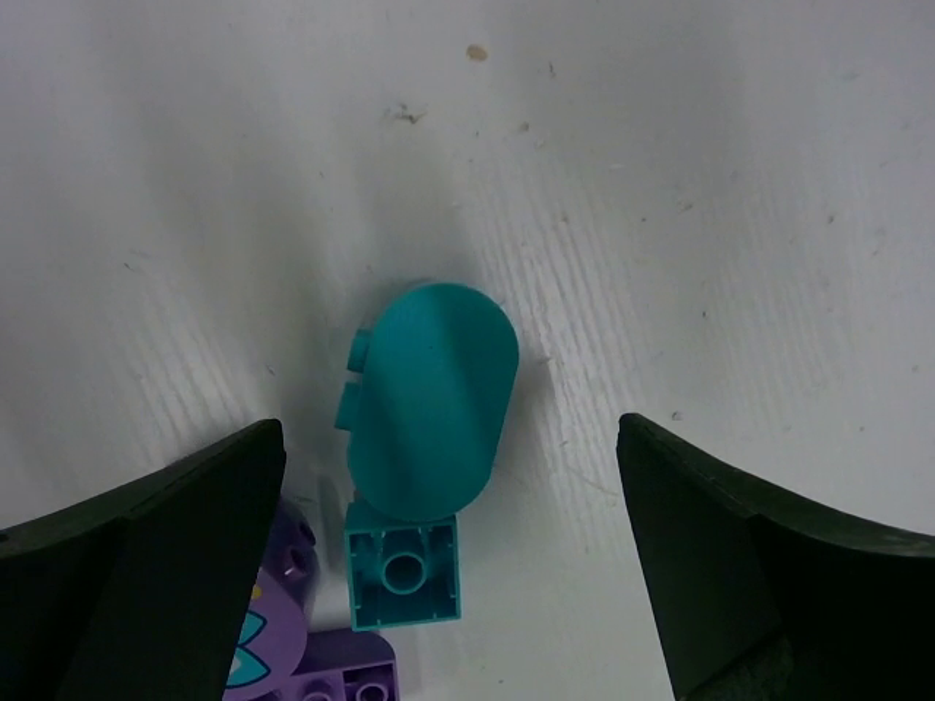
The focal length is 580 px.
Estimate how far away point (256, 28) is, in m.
0.157
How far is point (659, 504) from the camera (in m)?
0.115
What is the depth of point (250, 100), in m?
0.159
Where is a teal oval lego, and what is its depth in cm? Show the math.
Position in the image: (424, 415)
Edges: (393, 518), (452, 286)
Apparent span = √((452 - 393)² + (518 - 286)²) = 239 px
Real span ≈ 6.3 cm
Depth = focal length · real span / apparent span = 580 · 6.3 / 239 = 15.3 cm
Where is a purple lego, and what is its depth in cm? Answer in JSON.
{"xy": [273, 631], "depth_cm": 15.1}
